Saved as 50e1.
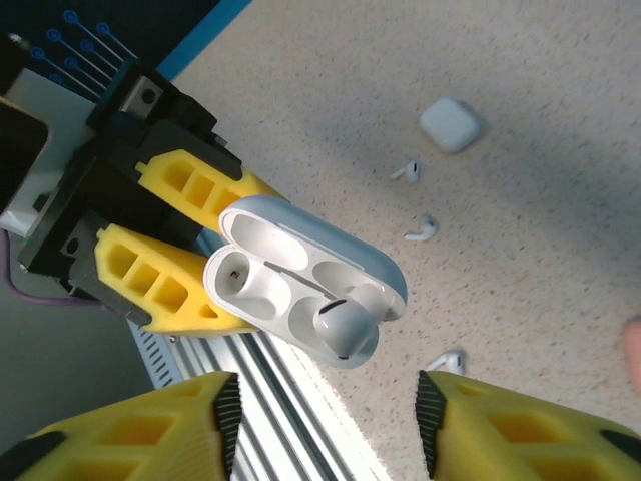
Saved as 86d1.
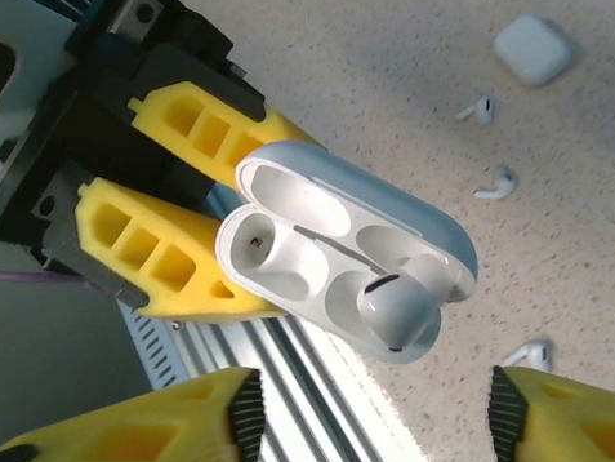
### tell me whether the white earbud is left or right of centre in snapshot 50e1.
Right

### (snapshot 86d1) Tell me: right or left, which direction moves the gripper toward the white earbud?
Right

